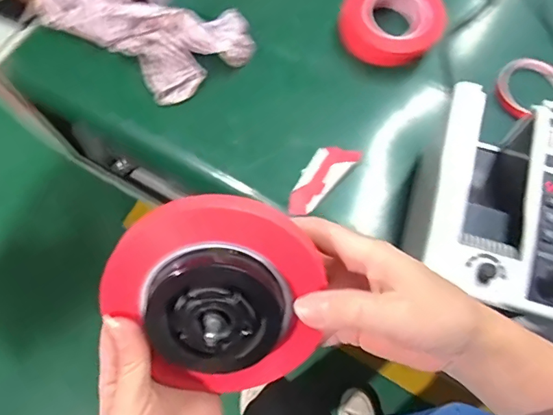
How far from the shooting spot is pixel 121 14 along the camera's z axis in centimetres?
60.4

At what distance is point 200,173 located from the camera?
617mm

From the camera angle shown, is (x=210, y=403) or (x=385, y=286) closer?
(x=385, y=286)

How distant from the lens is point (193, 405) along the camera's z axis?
290 millimetres

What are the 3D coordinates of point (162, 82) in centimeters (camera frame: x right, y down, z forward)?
(-14.7, -16.2, 61.5)

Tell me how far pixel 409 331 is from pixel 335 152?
1.217 feet

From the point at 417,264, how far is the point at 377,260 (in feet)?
0.083

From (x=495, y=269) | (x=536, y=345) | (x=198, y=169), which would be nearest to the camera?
(x=536, y=345)

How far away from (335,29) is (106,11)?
0.308m

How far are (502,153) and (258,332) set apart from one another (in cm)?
42.3

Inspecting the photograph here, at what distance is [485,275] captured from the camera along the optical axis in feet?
1.329

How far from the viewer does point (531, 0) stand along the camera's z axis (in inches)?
26.93

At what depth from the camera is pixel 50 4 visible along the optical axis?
2.126 feet

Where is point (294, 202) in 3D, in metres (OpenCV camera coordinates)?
(0.022, -0.006, 0.579)

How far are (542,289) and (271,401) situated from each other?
36.7 cm

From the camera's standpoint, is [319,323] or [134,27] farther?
[134,27]

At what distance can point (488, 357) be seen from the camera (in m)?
0.266

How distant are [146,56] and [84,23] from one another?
0.091 metres

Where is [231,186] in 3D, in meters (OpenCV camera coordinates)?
(-0.057, -0.027, 0.616)

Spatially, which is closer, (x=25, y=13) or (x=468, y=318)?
(x=468, y=318)

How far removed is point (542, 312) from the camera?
400 millimetres

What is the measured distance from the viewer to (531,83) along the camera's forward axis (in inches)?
24.49

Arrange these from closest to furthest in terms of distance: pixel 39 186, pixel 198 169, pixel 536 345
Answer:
pixel 536 345
pixel 198 169
pixel 39 186
